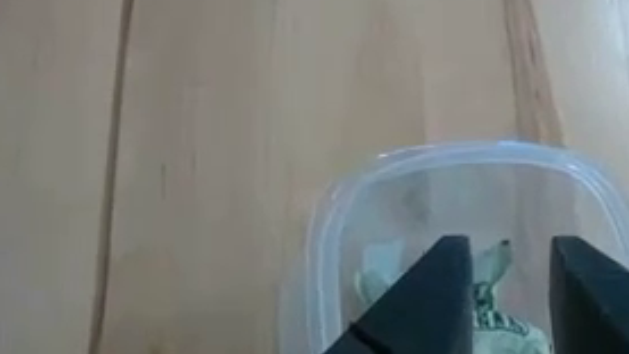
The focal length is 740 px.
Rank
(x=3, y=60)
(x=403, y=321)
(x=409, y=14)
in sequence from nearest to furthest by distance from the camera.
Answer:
(x=403, y=321), (x=3, y=60), (x=409, y=14)

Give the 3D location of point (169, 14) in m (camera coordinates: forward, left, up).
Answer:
(0.205, 0.037, 0.043)

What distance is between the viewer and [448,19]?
237mm

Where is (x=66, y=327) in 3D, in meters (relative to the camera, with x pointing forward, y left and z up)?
(0.175, 0.052, -0.033)

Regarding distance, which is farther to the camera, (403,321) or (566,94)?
(566,94)

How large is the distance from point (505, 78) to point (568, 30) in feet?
0.127

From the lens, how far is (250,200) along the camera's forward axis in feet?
0.646

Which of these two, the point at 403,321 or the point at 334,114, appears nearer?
the point at 403,321

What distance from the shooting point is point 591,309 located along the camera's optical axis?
83 mm

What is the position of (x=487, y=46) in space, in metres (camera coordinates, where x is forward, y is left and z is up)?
(0.239, -0.057, 0.043)

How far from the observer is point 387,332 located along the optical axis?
7.5 cm

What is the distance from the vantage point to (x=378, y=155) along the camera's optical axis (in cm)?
21.3

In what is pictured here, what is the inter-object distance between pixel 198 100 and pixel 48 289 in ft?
0.188

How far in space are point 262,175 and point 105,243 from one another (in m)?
0.041

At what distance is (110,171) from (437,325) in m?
0.128

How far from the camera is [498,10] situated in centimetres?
24.5

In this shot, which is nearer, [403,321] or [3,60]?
[403,321]

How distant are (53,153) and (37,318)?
0.124 feet

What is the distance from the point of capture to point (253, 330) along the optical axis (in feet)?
0.615

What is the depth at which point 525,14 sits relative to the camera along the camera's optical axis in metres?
0.249

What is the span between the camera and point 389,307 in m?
0.082

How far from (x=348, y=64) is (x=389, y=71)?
0.013 metres

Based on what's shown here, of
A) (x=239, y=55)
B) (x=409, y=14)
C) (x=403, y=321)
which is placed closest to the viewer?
(x=403, y=321)
